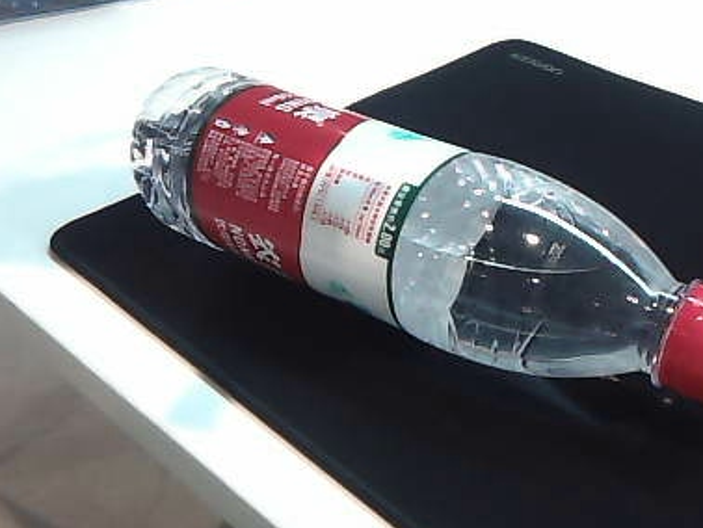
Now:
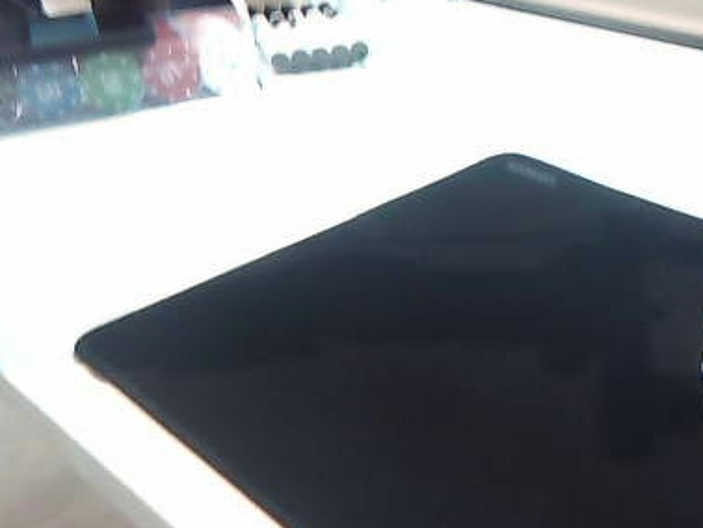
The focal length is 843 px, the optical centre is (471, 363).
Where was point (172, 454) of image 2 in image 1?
[158, 358]
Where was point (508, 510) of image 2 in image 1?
[508, 415]
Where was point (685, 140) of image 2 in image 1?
[698, 31]
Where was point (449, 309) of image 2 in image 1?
hidden
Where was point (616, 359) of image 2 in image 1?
hidden
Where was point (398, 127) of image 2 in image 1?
[393, 17]
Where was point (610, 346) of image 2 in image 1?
hidden
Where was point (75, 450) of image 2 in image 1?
[57, 354]
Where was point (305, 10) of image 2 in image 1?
out of view
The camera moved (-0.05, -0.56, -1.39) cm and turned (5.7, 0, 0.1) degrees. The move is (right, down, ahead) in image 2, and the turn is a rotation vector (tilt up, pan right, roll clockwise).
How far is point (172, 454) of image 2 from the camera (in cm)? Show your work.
Same point in image 1: (158, 358)
Lens distortion: small
Without the rotation = (158, 358) rotated by (-5.7, 0, -0.1) degrees = (157, 443)
Disparity in x = 157 − 172 = -15 px
Pixels from centre = 157 − 471 = -314 px
Depth = (focal length × move right − pixels from centre × move ahead) / disparity = (843 × (-0.05) − (-314) × (-1.39)) / (-15) = (-42.15 − 436.46) / (-15) = -478.61 / (-15) = 31.9 cm
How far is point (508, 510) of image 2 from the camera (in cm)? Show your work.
Same point in image 1: (508, 415)
Lens distortion: small
Without the rotation = (508, 415) rotated by (-5.7, 0, -0.1) degrees = (509, 500)
Disparity in y = 500 − 510 = -10 px
Pixels from centre = 500 − 363 = 137 px
Depth = (focal length × move down − pixels from centre × move ahead) / disparity = (843 × (-0.56) − 137 × (-1.39)) / (-10) = (-472.08 − (-190.43)) / (-10) = -281.65 / (-10) = 28.2 cm
